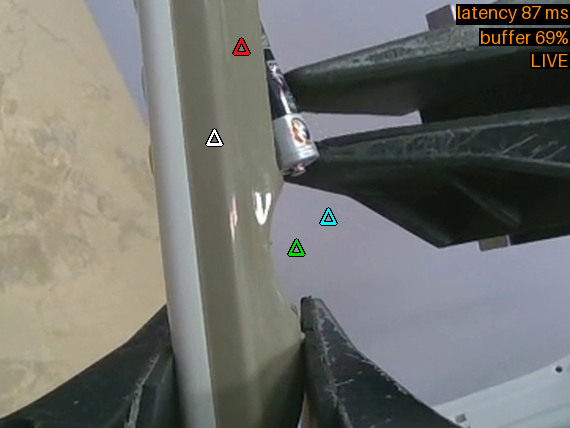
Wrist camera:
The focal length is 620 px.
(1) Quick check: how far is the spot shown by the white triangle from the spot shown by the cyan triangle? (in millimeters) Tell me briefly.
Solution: It's about 689 millimeters.
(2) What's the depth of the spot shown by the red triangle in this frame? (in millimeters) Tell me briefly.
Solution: Estimated at 110 millimeters.
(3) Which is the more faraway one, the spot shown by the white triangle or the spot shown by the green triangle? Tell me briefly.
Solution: The spot shown by the green triangle, I'd say.
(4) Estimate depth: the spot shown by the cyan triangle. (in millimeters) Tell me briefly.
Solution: It's 788 millimeters away.
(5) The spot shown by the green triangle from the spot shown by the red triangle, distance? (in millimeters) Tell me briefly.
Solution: About 692 millimeters.
